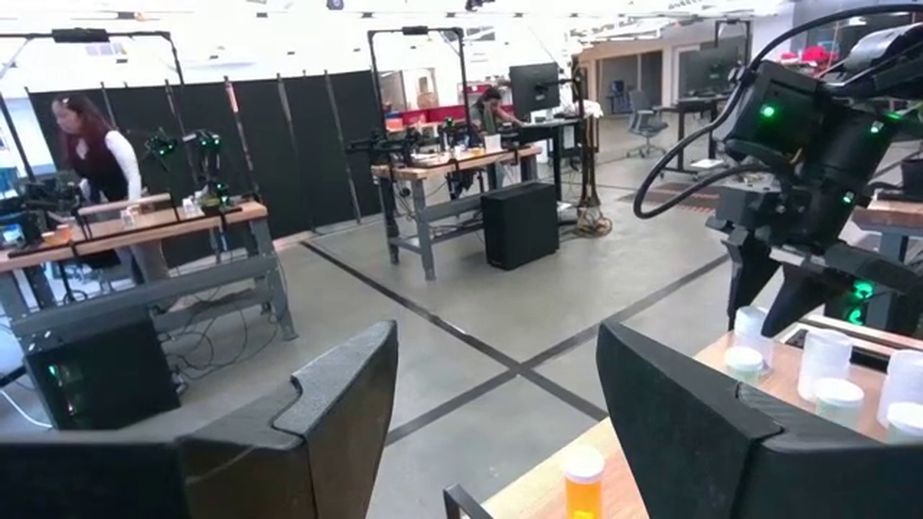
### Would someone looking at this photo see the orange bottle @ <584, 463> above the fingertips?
Nope.

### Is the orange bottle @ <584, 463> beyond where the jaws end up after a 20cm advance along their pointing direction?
Nope.

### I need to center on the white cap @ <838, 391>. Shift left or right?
right

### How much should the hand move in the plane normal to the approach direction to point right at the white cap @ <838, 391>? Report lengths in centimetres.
25 right, 14 down

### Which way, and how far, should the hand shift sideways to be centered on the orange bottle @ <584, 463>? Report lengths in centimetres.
7 right

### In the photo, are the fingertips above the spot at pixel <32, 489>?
Yep.

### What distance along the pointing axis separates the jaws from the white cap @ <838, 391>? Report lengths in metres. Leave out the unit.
0.18

